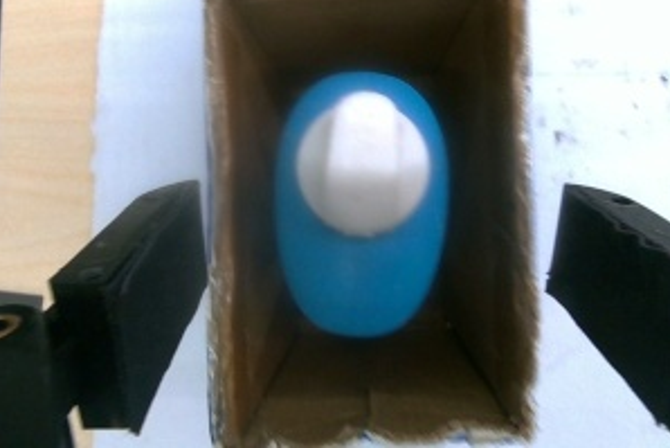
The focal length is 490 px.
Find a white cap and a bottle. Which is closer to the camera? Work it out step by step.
White cap: at (363, 165), depth ≈ 11.2 cm
Bottle: at (360, 278), depth ≈ 13.6 cm
Comparison: 11.2 < 13.6
Closer to the camera: white cap
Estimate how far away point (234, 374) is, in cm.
14.8
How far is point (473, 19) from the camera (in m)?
0.193
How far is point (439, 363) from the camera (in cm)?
19.4
